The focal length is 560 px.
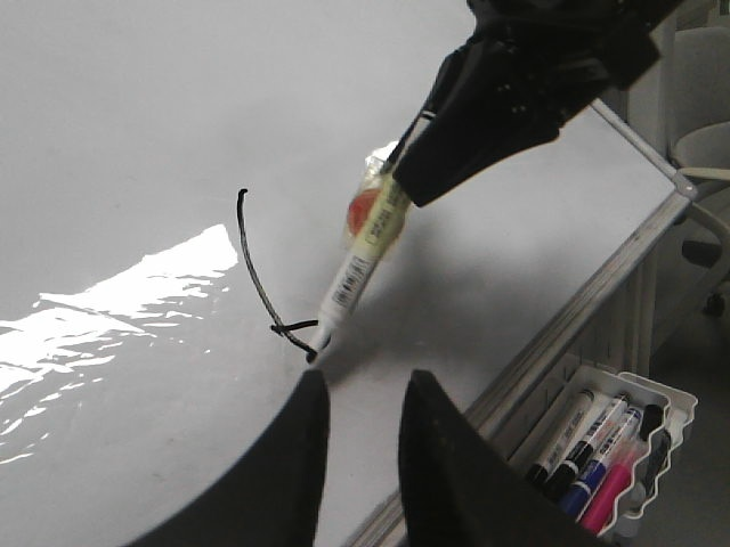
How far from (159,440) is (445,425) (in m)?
0.182

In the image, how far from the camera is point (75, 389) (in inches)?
9.36

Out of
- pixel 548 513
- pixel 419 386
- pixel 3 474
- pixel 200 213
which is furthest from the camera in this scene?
pixel 200 213

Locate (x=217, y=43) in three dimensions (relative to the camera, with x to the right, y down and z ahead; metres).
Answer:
(-0.103, -0.143, 0.392)

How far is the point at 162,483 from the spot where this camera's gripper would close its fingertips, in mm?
154

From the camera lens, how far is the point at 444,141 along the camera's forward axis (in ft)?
0.815

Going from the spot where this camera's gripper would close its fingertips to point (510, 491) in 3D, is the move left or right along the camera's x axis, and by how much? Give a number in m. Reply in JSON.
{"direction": "right", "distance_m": 0.019}

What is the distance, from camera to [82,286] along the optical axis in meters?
0.261

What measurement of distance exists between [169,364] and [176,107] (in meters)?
0.165

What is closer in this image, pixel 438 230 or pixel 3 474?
pixel 3 474

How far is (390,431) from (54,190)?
0.674ft

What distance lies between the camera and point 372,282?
1.093 feet

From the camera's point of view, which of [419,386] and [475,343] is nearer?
[419,386]

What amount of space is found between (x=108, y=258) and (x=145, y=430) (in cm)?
8.6

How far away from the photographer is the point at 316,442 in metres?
0.107

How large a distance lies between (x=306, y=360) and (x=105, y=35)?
0.237 m

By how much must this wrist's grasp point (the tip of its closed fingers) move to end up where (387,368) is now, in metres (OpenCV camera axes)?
(0.012, 0.031, 0.187)

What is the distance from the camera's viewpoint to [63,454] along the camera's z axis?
0.224m

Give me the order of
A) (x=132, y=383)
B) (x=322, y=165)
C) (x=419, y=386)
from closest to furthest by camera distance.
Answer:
(x=419, y=386) < (x=132, y=383) < (x=322, y=165)

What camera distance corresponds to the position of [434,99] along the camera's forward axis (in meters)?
0.272

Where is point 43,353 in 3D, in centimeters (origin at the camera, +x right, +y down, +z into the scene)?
(-13.6, 4.4, 24.0)

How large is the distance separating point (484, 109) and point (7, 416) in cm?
23.2

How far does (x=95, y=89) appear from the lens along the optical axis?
12.74 inches

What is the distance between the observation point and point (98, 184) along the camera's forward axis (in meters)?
0.293

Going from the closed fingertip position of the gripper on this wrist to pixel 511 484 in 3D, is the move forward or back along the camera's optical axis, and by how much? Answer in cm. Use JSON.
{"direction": "back", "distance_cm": 4.1}

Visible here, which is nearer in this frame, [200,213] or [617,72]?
[617,72]

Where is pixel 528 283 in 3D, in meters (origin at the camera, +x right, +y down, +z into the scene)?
(0.113, 0.023, 0.391)
